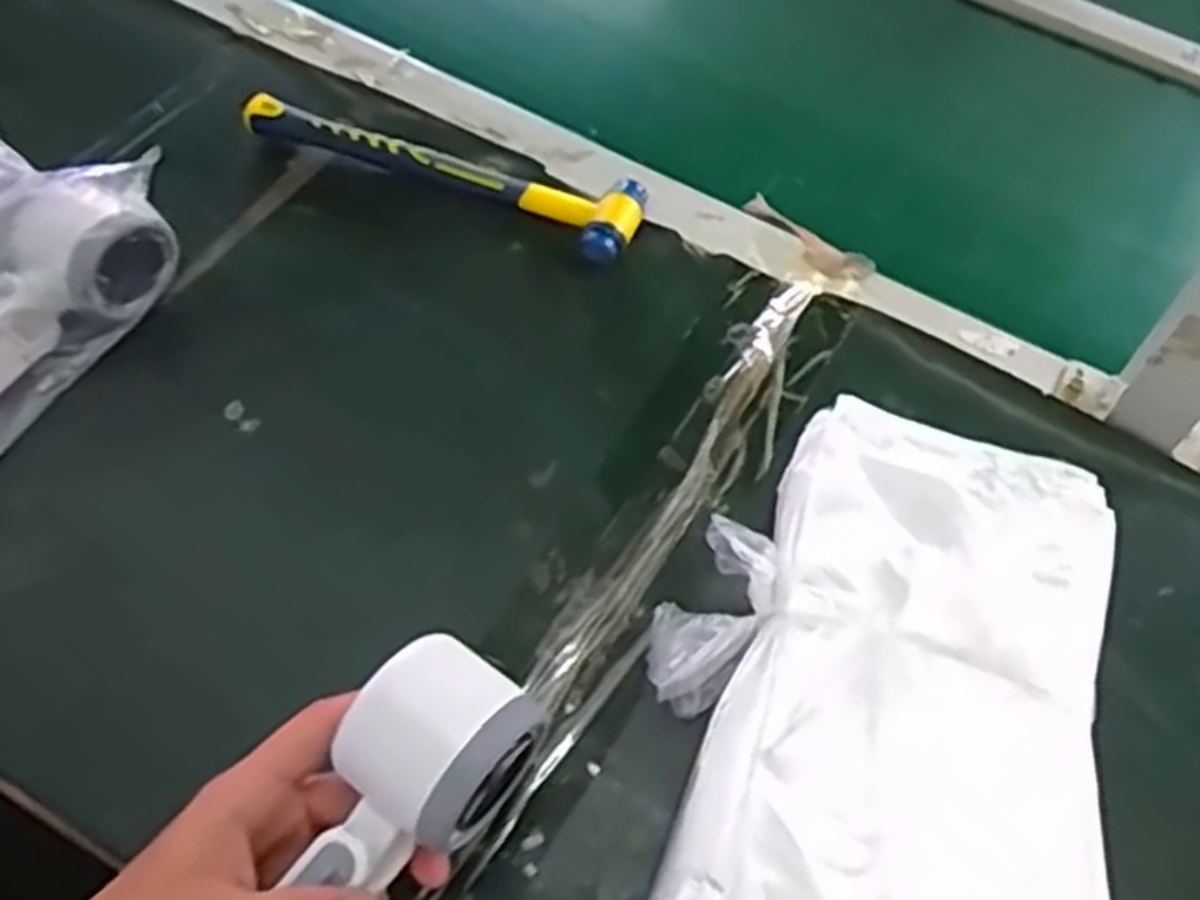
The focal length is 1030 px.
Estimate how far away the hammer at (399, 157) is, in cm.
61.7
